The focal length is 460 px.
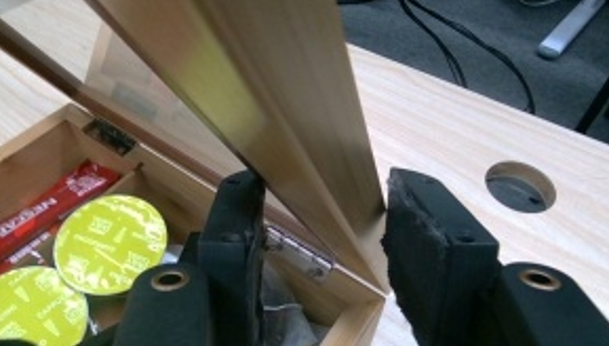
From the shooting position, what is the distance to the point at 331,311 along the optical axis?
0.21 m

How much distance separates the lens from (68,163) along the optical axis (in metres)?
0.29

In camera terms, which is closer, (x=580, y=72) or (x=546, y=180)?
(x=546, y=180)

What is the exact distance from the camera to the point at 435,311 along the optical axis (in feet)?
0.25

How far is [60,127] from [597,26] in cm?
189.3

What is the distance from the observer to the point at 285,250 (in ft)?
0.70

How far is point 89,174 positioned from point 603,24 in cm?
192.0

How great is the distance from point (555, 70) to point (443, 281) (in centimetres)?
165.6

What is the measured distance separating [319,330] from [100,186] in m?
0.15

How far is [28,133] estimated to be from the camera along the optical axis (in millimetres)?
267

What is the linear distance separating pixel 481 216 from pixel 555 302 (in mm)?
280

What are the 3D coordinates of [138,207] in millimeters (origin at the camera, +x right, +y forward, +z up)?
(-85, 230, -18)

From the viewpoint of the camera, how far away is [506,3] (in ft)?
5.80

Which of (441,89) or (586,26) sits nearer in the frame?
(441,89)

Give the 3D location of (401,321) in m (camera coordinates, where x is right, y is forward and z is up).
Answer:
(0.058, 0.274, -0.089)

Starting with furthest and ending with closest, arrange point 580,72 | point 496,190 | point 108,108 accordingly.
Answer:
point 580,72 > point 496,190 > point 108,108

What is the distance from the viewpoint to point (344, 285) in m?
0.20

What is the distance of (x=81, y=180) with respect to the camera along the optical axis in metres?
0.27

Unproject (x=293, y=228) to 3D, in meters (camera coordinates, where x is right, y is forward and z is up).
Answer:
(-0.005, 0.218, -0.027)

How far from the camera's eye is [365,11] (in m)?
1.72

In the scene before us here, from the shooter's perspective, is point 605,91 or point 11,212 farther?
point 605,91

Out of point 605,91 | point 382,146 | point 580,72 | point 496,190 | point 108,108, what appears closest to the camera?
point 108,108

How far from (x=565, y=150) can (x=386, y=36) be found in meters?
1.32
